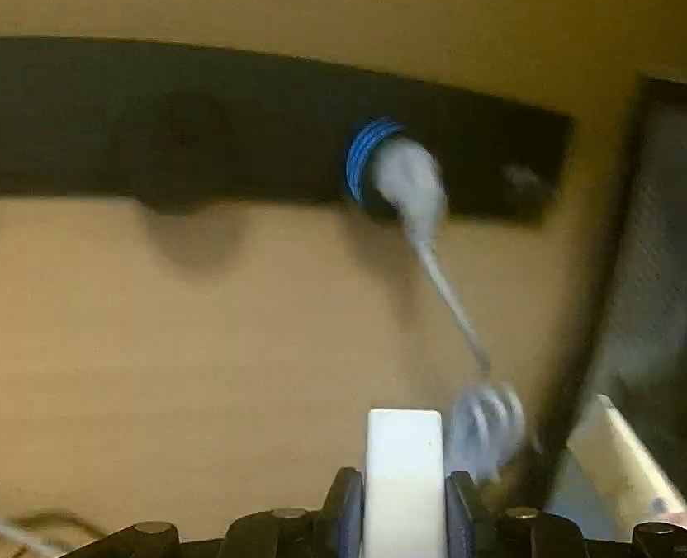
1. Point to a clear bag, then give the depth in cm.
Not in this picture
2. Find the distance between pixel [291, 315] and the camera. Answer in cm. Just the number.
40.8
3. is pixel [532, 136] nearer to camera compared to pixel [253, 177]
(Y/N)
N
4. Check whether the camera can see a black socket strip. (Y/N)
Y
